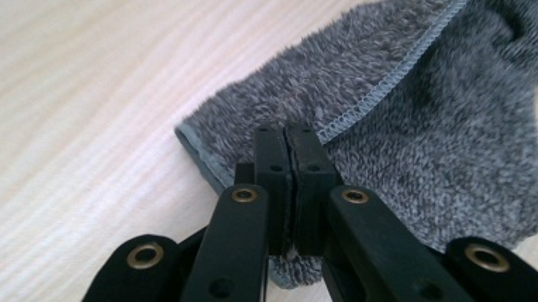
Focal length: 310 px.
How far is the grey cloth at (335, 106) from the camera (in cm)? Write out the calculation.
Actual size ≈ 19.4 cm
Opposite edges: (200, 106), (533, 106)
Apparent size = 533 - 200 = 333 px
Depth = focal length * actual size / apparent size = 310 * 19.4 / 333 = 18.1 cm
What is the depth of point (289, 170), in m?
0.09
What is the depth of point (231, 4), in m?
0.22
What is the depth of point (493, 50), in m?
0.19
